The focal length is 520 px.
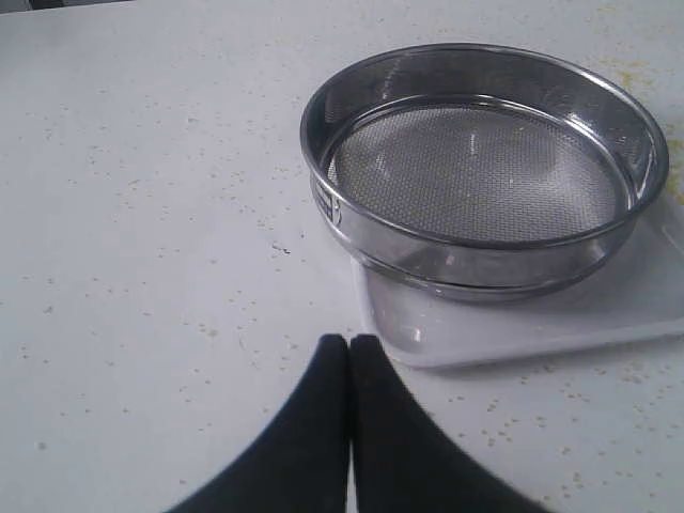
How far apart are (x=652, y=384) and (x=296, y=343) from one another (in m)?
0.173

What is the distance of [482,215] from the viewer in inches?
12.60

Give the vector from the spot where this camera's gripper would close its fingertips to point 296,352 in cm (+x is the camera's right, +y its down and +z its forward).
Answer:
(-2.4, 3.0, 15.3)

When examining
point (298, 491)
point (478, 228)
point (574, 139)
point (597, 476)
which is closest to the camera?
point (298, 491)

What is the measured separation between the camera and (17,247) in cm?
34.4

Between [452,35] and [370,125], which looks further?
[452,35]

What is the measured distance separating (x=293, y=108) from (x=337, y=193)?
0.193m

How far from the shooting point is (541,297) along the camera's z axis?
0.288 meters

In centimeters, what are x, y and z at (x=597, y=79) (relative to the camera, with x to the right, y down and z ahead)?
(16.5, -9.9, 34.2)

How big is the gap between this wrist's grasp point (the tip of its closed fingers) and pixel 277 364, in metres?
0.156

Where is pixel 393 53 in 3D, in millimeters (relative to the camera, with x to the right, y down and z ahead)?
(38, -126, 373)

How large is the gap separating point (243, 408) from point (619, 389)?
179 millimetres

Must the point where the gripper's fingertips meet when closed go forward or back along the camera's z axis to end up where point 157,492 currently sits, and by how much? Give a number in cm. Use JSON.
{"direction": "forward", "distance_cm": 10.8}

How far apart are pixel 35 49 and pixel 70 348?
1.354ft

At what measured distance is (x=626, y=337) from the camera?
265mm

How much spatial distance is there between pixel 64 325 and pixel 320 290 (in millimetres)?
143

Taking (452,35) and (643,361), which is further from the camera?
(452,35)

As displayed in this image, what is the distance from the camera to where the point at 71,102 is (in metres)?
0.475

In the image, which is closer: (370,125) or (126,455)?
(126,455)

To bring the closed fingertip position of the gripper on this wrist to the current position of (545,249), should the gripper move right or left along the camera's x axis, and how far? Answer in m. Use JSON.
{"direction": "right", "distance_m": 0.092}

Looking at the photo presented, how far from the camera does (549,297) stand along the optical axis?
289 mm

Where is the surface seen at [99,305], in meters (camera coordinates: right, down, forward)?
(-0.138, 0.041, 0.304)

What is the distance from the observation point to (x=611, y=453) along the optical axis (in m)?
0.231

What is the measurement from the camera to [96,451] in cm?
24.2

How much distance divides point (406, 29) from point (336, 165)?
252mm

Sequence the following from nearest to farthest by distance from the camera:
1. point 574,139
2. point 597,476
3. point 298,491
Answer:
point 298,491
point 597,476
point 574,139

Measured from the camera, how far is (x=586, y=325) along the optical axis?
0.275 m
